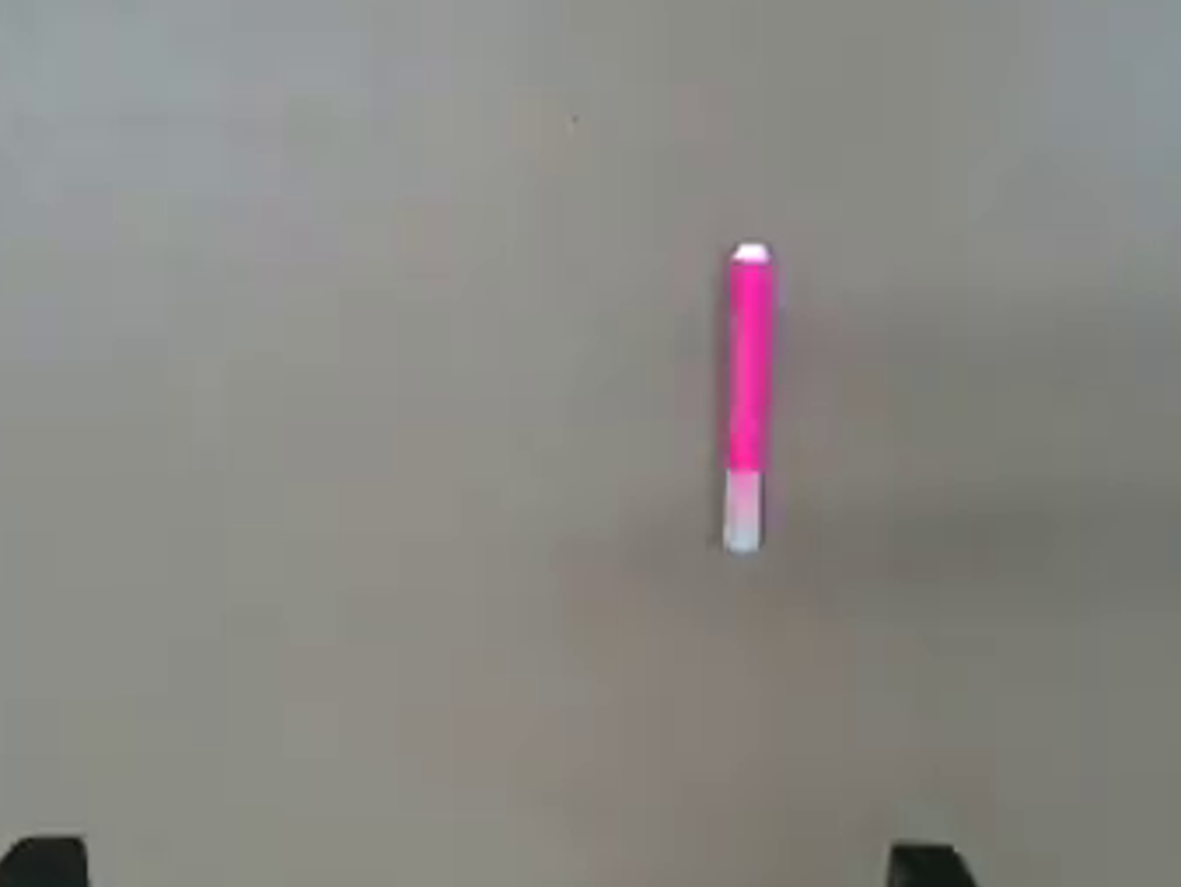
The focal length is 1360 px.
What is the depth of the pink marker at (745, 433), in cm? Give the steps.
True size ≈ 13.5 cm
Endpoints: (741, 553), (752, 243)
Apparent size = √((752 - 741)² + (553 - 243)²) = 310 px
Distance = focal length · true size / apparent size = 1360 · 13.5 / 310 = 59.2 cm
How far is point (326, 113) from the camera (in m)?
0.573
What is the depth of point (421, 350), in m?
0.590
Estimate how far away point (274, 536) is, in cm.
60.4
